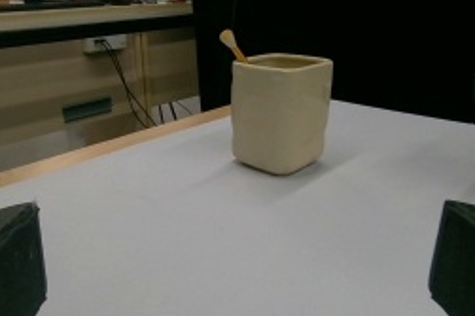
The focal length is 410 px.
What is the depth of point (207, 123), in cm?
59.3
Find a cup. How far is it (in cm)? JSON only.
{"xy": [281, 82], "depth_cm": 37.3}
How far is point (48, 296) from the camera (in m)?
0.266
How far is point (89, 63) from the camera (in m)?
1.523
